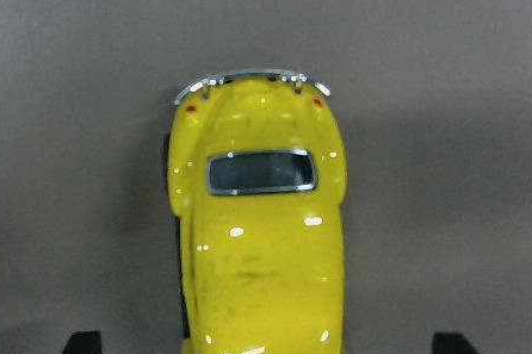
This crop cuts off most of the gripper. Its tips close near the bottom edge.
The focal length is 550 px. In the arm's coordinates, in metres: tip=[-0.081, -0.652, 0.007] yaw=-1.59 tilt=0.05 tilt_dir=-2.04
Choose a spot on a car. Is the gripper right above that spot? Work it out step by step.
Car: at (254, 159)
Spot straight below the gripper: (262, 348)
Error right in the image ≈ -0.003 m
Error up in the image ≈ 0.059 m
Image right, in the arm's axes = (cos(yaw), sin(yaw)) = (cos(-1.59), sin(-1.59)) = (-0.019, -1.000)
Image up, in the arm's axes = (-sin(yaw), cos(yaw)) = (1.000, -0.019)
Move = error right × image right + error up × image up = -0.003 × (-0.019, -1.000) + 0.059 × (1.000, -0.019) = (0.059, 0.002) m
Target = tip + move = (-0.081, -0.652) + (0.059, 0.002) = (-0.022, -0.650) m
Length of the move = √(0.059² + 0.002²) = 0.059 m
Lined up (within 0.02 m)? 0.059 ≥ 0.02, so no
